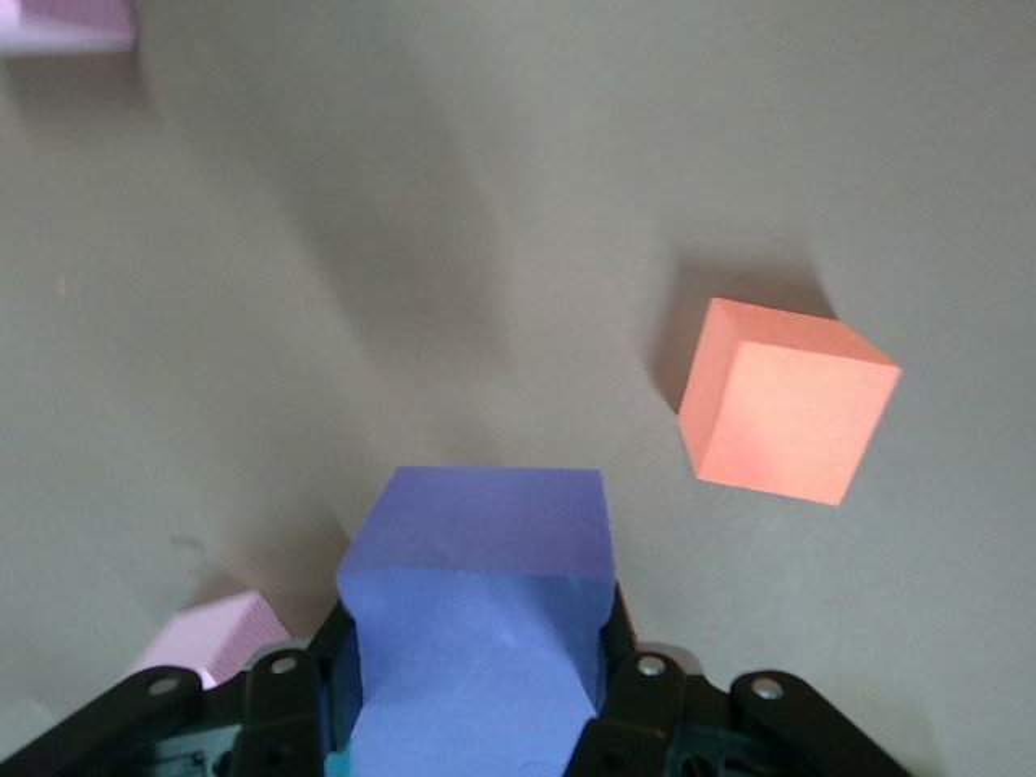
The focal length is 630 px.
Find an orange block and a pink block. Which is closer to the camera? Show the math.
Orange block: at (789, 392), depth ≈ 23.6 cm
Pink block: at (211, 640), depth ≈ 33.9 cm
Comparison: 23.6 < 33.9
Answer: orange block
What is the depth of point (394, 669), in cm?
13.5
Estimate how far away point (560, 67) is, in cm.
25.2
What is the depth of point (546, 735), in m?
0.139
